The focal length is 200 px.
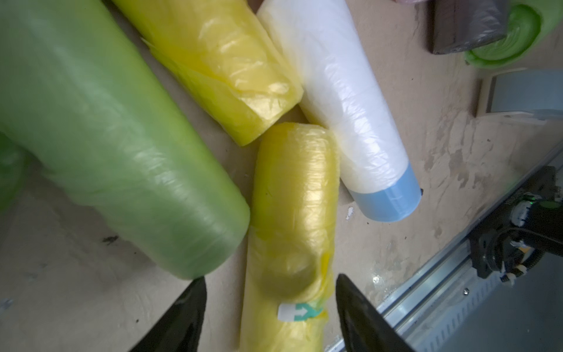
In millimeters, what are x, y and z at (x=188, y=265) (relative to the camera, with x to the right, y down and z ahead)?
(-36, 38, 84)

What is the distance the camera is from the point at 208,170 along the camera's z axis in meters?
0.082

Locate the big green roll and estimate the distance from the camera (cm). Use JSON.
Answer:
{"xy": [122, 137], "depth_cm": 6.4}

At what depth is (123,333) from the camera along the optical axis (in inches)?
4.63

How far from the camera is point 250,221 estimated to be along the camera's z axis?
0.366 ft

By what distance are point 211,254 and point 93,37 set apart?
80 mm

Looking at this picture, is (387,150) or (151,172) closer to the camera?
(151,172)

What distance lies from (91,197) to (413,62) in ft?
0.762

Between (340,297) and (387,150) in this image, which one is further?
(387,150)

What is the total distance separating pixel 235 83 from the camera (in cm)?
7.8

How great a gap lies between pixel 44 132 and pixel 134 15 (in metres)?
0.050

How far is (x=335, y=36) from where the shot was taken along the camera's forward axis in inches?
3.85

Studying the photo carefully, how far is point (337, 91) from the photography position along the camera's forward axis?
0.107 metres

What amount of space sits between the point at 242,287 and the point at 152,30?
14.7cm

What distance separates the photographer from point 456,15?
148 millimetres

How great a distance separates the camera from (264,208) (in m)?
0.103

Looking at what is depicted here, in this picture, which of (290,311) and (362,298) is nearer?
(362,298)

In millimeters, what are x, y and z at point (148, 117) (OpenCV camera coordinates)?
(-43, -17, 68)
